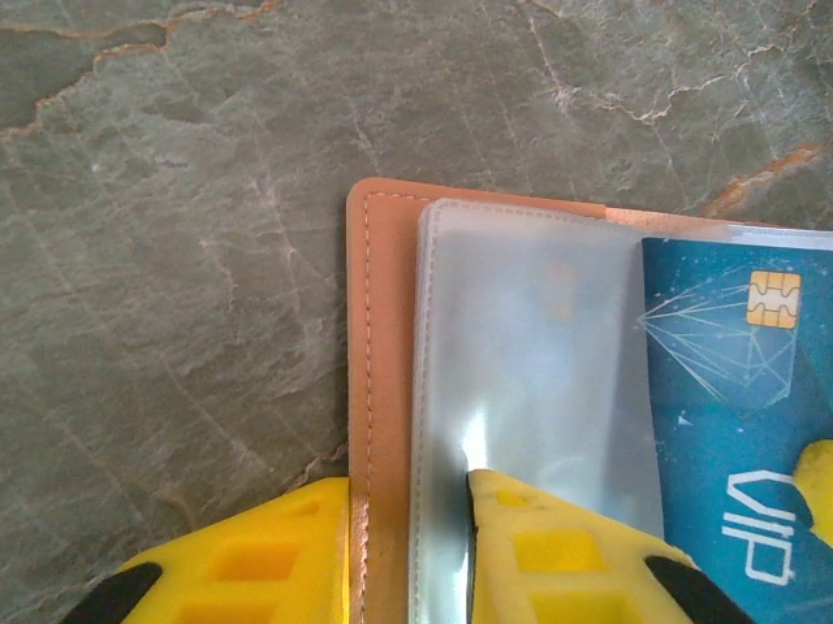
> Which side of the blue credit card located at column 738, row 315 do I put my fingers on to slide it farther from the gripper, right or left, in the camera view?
left
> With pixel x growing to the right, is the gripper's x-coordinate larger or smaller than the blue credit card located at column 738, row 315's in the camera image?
smaller
